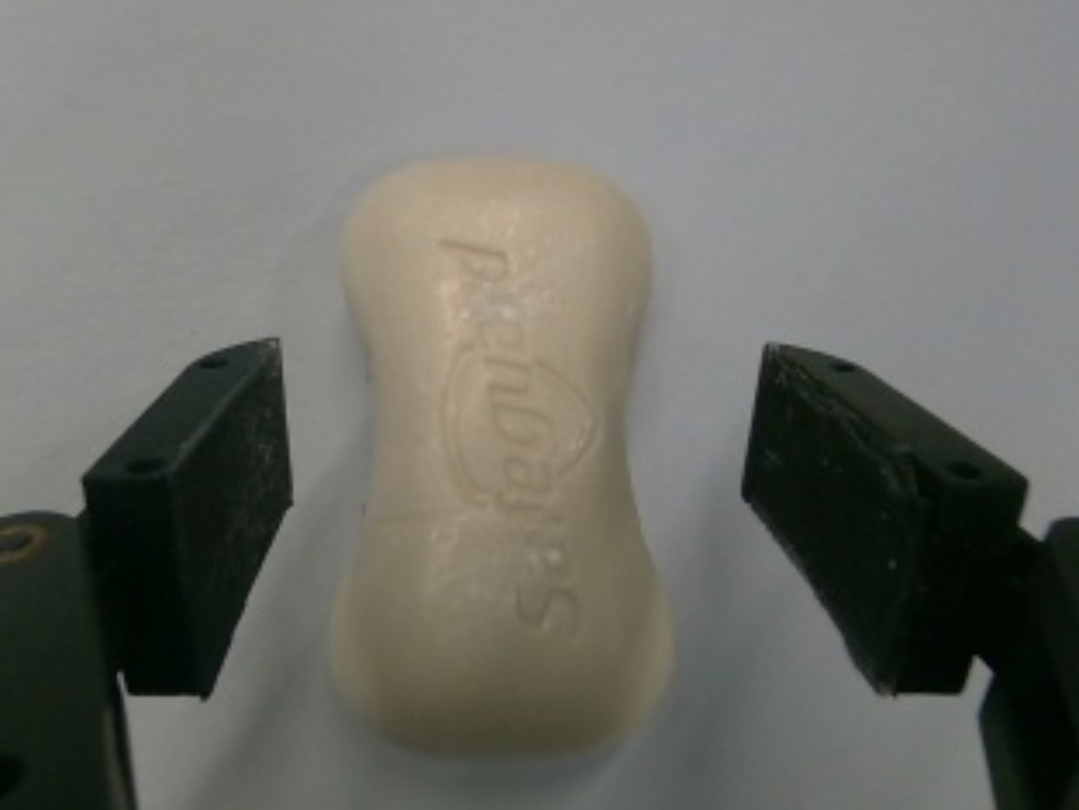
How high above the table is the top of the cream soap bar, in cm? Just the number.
3.1
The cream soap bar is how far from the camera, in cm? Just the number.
10.5
